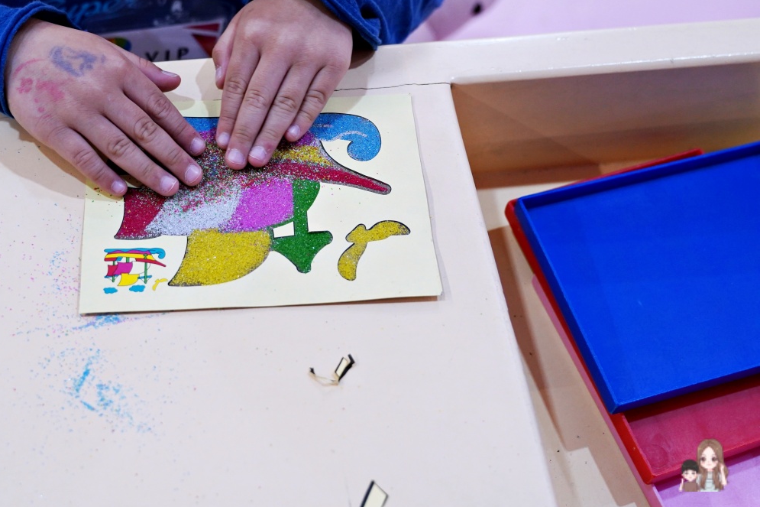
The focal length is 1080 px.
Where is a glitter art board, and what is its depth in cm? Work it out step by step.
Location: (273, 221)
Edge pixels: (80, 268), (423, 188)
Span in the image = √((423 - 80)² + (268 - 188)²) = 352 px
True span ≈ 18.1 cm
Depth = focal length · true span / span in the image = 1080 · 18.1 / 352 = 55.5 cm
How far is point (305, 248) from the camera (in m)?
0.55
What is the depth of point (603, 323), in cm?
55.7
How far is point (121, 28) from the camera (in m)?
0.78
